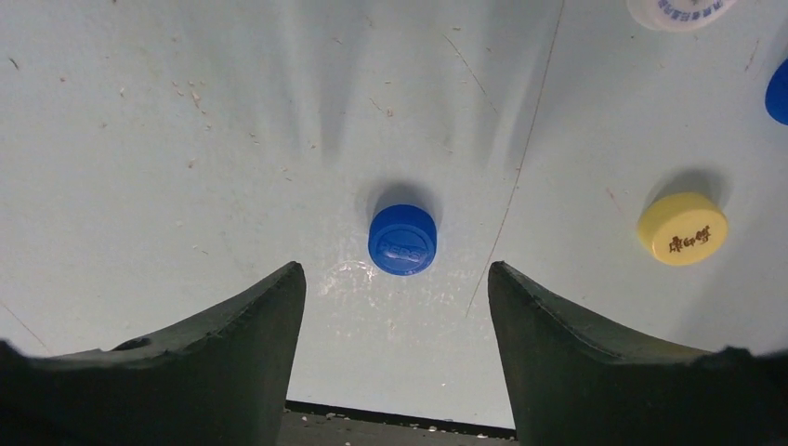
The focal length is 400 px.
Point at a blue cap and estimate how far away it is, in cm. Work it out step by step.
Pixel: (403, 232)
Opposite edges: (402, 204), (402, 275)
Size in pixels = 275 - 204 = 71 px
Real size ~ 3.0 cm
Distance = focal length * real size / size in pixels = 400 * 3.0 / 71 = 16.9 cm
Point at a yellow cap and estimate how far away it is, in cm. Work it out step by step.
Pixel: (682, 225)
Opposite edges: (656, 202), (709, 255)
Size in pixels = sqrt((709 - 656)**2 + (255 - 202)**2) = 75 px
Real size ~ 3.1 cm
Distance = focal length * real size / size in pixels = 400 * 3.1 / 75 = 16.5 cm
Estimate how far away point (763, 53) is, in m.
0.134
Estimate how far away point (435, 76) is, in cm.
14.4
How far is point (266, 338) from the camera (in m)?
0.107
